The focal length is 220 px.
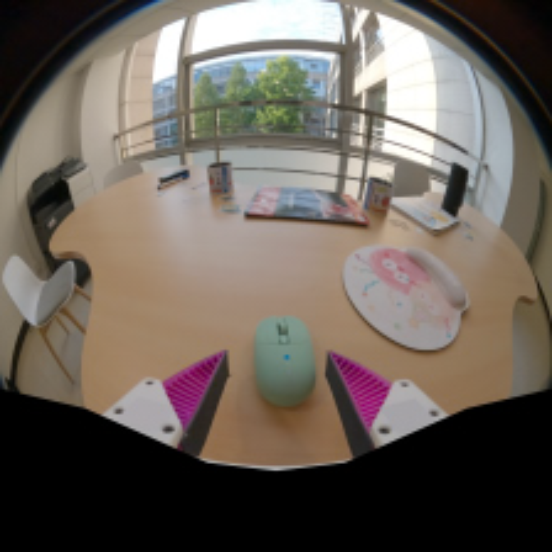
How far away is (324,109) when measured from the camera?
4.489 feet

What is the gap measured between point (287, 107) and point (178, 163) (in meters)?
1.252

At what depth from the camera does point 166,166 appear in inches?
75.97

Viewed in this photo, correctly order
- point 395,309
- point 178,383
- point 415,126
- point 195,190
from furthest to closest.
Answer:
point 415,126 → point 195,190 → point 395,309 → point 178,383

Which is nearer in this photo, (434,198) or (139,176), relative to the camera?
(434,198)

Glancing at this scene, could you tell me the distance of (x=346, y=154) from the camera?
1567 mm

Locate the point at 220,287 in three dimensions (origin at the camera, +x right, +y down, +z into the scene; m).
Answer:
(-0.079, 0.017, 0.297)

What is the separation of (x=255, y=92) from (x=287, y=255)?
6.070 feet

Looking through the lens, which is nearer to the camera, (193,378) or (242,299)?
(193,378)

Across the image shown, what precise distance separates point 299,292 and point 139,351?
22.5 cm

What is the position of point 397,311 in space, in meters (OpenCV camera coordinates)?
(0.167, 0.050, 0.259)

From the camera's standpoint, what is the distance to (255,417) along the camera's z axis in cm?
16.8

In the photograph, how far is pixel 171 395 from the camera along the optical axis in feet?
0.286

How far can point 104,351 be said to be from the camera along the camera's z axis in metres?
0.200

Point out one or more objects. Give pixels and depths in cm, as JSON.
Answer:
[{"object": "round mouse mat", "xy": [402, 292], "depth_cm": 28.8}, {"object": "pale green computer mouse", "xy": [287, 361], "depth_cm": 18.0}, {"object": "wooden table", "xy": [186, 272], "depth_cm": 32.0}, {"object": "laptop", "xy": [434, 208], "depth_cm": 58.6}]

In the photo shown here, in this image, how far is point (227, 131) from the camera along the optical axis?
63.84 inches

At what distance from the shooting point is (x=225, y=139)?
165.9cm

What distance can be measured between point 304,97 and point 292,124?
0.961 feet
